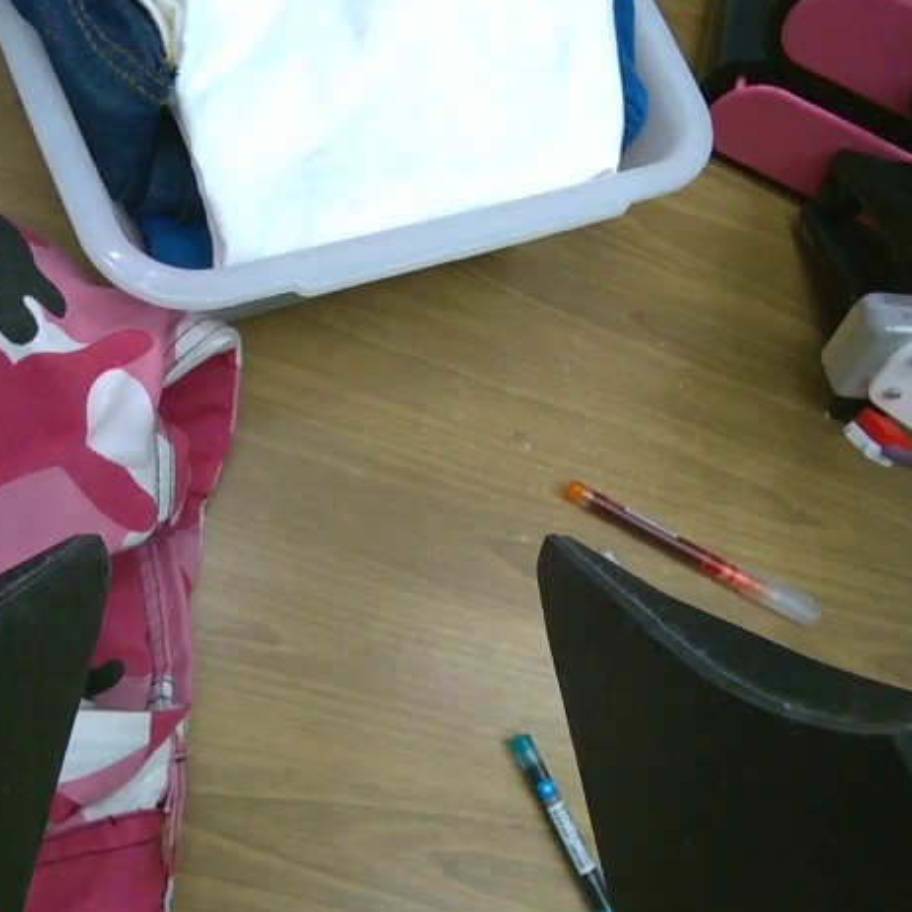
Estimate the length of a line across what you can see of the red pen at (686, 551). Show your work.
True span ≈ 14.3 cm
Edge pixels: (566, 491), (818, 617)
Span in the image = √((818 − 566)² + (617 − 491)²) = 282 px
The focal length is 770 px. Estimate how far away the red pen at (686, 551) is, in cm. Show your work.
Distance = focal length × true span ÷ span in the image = 770 × 14.3 ÷ 282 = 39.0 cm
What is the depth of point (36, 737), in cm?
11.8
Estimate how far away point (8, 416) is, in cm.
25.6
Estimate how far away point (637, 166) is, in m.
0.335
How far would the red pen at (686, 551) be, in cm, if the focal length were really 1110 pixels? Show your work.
Distance = focal length × true span ÷ span in the image = 1110 × 14.3 ÷ 282 = 56.3 cm
